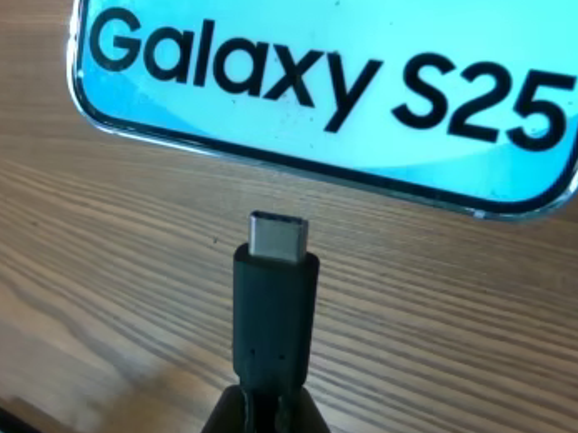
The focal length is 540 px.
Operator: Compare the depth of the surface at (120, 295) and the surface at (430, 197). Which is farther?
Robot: the surface at (120, 295)
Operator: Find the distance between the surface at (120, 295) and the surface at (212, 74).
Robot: roughly 15.0 inches
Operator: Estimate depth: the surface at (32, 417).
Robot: roughly 18.9 inches
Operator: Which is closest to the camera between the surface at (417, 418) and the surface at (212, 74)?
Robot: the surface at (212, 74)
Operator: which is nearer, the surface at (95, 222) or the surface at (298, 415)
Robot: the surface at (298, 415)
